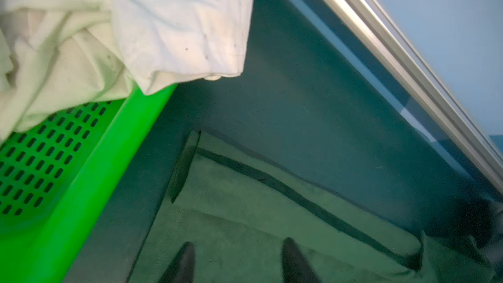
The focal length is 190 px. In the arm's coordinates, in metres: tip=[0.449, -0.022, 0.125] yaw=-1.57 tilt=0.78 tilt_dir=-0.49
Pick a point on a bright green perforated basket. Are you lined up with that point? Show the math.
Bright green perforated basket: at (56, 190)
Spot straight below the gripper: (188, 207)
Error right in the picture ≈ -0.104 m
Error up in the picture ≈ 0.019 m
Picture right, in the arm's axes = (cos(yaw), sin(yaw)) = (cos(-1.57), sin(-1.57)) = (0.001, -1.000)
Picture up, in the arm's axes = (-sin(yaw), cos(yaw)) = (1.000, 0.001)
Move = error right · picture right + error up · picture up = -0.104 · (0.001, -1.000) + 0.019 · (1.000, 0.001) = (0.019, 0.104) m
New position = tip + move = (0.449, -0.022) + (0.019, 0.104) = (0.468, 0.082) m
Distance to move = √(0.019² + 0.104²) = 0.106 m
Lined up (within 0.02 m)? 0.106 ≥ 0.02, so no
